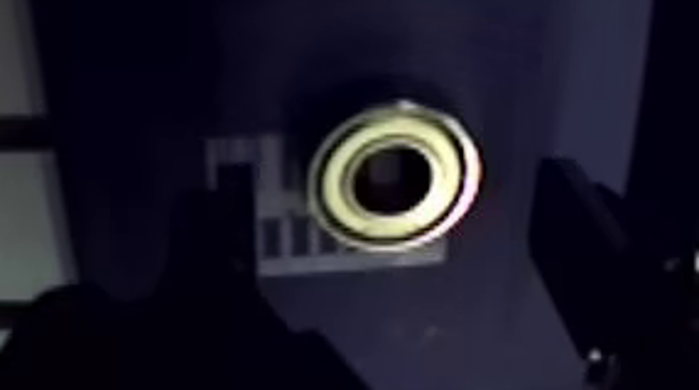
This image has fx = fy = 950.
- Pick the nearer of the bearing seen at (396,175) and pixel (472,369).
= bearing seen at (396,175)
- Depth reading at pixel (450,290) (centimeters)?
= 21.6
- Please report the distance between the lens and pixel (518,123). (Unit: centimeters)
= 19.4
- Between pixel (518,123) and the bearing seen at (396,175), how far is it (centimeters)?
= 2.8
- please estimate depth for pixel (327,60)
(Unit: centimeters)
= 17.9
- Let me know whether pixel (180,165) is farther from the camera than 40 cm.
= nope
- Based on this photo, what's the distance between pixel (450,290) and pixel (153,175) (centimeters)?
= 7.4
